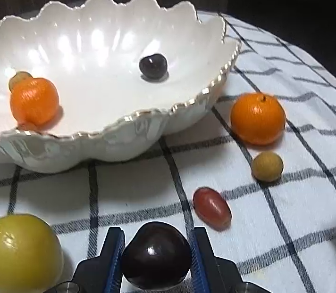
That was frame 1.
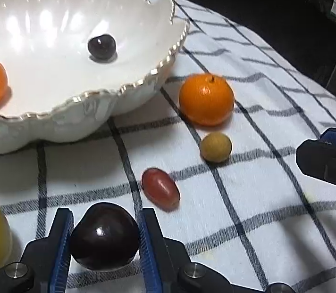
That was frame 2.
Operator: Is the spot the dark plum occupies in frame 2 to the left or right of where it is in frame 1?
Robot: left
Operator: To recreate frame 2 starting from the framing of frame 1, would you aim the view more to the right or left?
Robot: right
